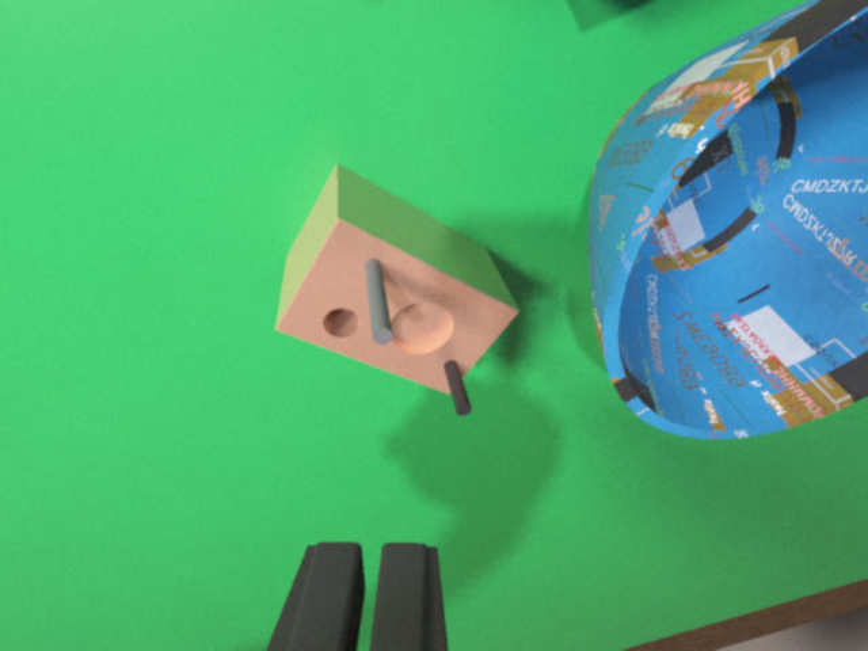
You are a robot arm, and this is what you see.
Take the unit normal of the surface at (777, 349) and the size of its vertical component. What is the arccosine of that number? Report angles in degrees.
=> 69°
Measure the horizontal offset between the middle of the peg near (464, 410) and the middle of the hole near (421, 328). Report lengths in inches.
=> 0.9 inches
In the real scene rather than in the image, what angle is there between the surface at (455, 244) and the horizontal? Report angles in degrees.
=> 90°
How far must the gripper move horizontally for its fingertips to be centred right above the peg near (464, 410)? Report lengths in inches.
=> 1.6 inches
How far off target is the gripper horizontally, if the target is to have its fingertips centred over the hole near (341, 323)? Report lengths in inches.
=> 0.3 inches
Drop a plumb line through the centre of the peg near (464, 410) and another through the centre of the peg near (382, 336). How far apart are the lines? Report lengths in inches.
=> 2.1 inches
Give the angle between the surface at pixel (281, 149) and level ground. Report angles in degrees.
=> 0°
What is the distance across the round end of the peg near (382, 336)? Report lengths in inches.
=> 0.2 inches
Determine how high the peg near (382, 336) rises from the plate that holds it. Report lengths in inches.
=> 1.5 inches
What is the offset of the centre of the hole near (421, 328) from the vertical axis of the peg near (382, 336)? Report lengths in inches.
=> 1.3 inches
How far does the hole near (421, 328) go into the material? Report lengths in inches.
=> 0.2 inches
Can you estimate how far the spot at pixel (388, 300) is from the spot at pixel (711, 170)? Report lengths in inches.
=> 6.3 inches
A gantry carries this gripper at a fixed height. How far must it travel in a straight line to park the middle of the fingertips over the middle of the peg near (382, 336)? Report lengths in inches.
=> 1.1 inches
